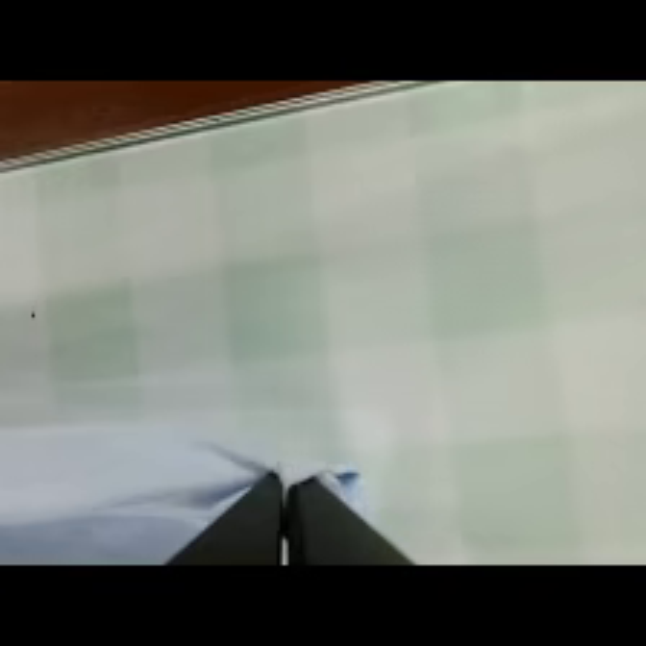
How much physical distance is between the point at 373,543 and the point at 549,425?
0.128 m

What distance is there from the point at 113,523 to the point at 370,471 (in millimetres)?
110

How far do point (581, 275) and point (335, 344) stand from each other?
93 mm

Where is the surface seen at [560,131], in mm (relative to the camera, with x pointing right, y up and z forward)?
(103, 84, 244)

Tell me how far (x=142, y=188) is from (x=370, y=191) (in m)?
0.096

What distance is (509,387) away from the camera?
0.245 m

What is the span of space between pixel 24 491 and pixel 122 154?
0.496 feet

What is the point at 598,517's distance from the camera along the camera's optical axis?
0.767 ft

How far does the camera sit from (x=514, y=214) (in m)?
0.247

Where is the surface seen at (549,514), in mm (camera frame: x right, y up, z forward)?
(96, -56, 237)

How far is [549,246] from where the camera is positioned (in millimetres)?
244

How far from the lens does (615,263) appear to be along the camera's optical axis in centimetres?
23.9

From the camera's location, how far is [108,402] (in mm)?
278

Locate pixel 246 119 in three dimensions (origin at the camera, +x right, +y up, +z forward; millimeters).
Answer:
(-14, 98, 270)

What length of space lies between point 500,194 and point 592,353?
0.067 metres

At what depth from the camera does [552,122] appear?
0.803 ft

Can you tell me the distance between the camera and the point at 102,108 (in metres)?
0.276

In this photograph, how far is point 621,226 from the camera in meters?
0.239
